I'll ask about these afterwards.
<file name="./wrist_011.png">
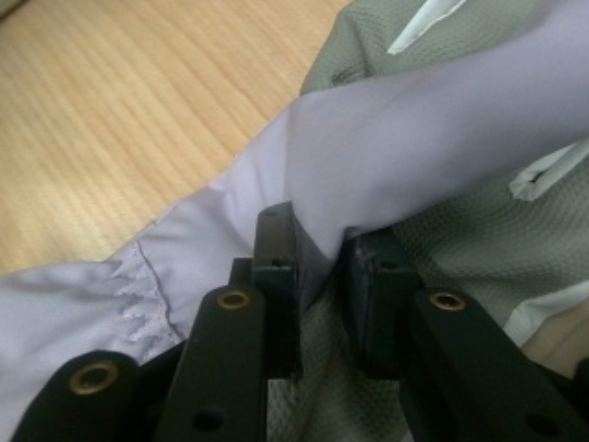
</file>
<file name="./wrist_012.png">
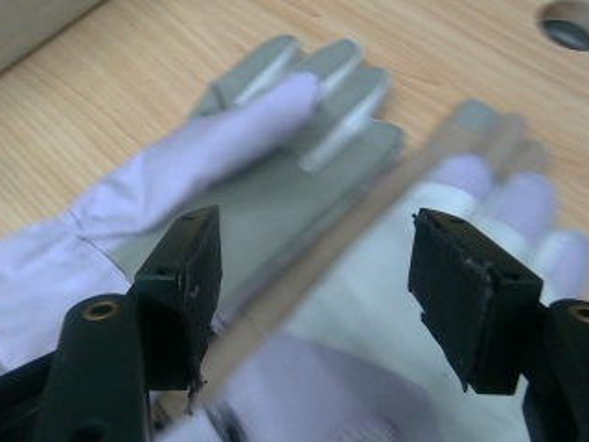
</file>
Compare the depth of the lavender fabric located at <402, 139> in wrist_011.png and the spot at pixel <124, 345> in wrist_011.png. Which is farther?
The spot at pixel <124, 345> in wrist_011.png sits farther back.
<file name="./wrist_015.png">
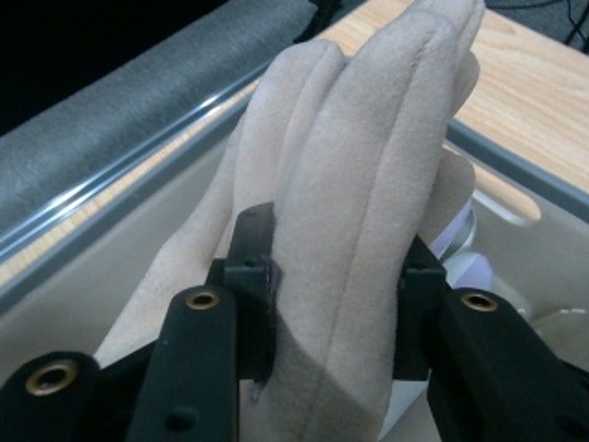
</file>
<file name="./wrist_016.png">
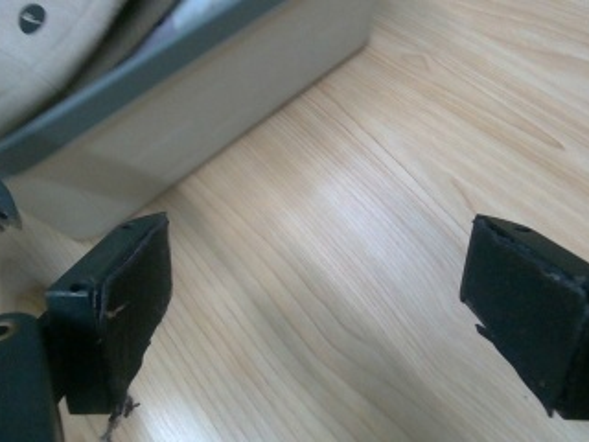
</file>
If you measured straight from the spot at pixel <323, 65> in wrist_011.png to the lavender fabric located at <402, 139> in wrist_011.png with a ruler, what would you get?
Around 6.9 cm.
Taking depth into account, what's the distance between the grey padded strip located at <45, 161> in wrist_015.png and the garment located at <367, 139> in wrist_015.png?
About 129.3 cm, straight-line.
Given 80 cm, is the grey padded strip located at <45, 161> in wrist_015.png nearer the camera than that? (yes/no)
no
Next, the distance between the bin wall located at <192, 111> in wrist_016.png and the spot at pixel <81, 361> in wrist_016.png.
About 16.3 cm apart.
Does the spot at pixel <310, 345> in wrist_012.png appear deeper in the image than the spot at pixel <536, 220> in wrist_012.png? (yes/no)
no
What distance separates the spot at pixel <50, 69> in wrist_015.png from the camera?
About 112.5 cm from the camera.
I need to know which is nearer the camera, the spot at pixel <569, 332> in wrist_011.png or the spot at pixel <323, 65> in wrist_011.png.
The closer one is the spot at pixel <569, 332> in wrist_011.png.
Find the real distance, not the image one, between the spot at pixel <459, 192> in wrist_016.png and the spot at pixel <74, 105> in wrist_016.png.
My estimate is 18.9 cm.
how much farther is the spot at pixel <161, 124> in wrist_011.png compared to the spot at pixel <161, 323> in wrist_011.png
4.2 cm farther.
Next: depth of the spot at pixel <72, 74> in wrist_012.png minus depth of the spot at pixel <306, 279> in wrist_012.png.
By about 6.0 cm.
